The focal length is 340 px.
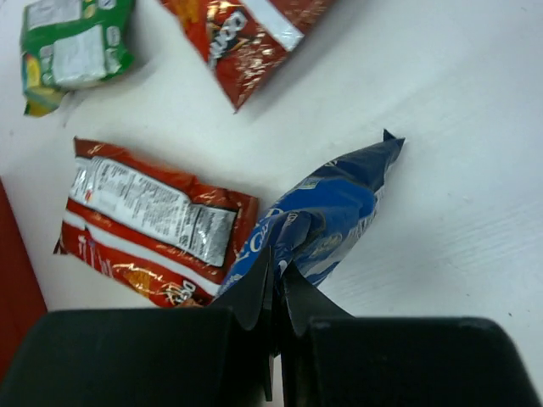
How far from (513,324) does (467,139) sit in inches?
5.79

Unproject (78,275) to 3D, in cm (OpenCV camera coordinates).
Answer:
(-26.2, 8.7, 43.3)

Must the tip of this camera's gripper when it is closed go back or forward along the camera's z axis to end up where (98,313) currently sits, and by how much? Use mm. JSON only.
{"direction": "back", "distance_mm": 115}

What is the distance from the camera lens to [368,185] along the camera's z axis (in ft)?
0.670

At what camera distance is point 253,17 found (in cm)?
25.6

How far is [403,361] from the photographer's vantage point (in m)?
0.031

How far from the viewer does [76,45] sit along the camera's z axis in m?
0.344

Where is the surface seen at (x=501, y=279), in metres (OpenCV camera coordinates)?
(0.172, 0.054, 0.254)

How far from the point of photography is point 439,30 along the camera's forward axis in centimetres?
25.2

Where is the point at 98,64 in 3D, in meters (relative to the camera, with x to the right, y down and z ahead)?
(-0.182, -0.147, 0.334)

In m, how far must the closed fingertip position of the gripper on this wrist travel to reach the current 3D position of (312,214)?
0.023

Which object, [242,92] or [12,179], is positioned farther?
[12,179]

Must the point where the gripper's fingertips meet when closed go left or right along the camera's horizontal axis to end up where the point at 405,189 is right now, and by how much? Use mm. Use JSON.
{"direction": "right", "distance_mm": 106}

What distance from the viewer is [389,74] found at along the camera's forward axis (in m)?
0.269

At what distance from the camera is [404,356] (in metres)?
0.031

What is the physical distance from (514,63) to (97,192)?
367 millimetres

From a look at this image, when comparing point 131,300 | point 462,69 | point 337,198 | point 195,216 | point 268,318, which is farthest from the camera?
point 131,300

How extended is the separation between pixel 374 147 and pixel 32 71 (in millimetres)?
363

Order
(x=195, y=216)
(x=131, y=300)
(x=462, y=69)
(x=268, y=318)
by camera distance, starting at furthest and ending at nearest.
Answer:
(x=131, y=300), (x=195, y=216), (x=462, y=69), (x=268, y=318)

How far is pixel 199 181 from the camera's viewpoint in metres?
0.347

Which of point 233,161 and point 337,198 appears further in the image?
point 233,161

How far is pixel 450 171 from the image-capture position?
26.0cm

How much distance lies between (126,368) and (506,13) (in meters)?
0.312

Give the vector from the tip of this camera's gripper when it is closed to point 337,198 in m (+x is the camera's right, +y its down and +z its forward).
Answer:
(0.032, -0.023, 0.026)

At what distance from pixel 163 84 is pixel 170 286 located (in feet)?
0.695

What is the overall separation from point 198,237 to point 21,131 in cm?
33.9

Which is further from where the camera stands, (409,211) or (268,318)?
(409,211)
